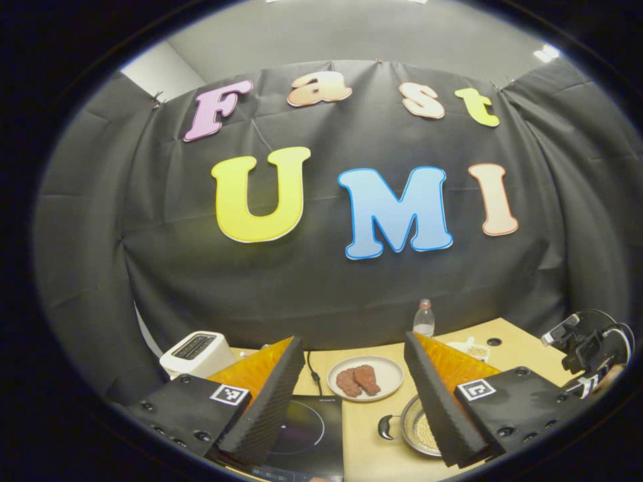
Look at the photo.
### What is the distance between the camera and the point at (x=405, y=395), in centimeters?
37.4

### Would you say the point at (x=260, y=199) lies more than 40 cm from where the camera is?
Yes

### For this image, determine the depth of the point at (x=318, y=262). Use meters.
0.673

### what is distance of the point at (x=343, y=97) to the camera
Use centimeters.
69.9

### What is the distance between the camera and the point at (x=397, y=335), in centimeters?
66.2

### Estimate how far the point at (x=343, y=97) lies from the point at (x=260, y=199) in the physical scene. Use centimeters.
59.2

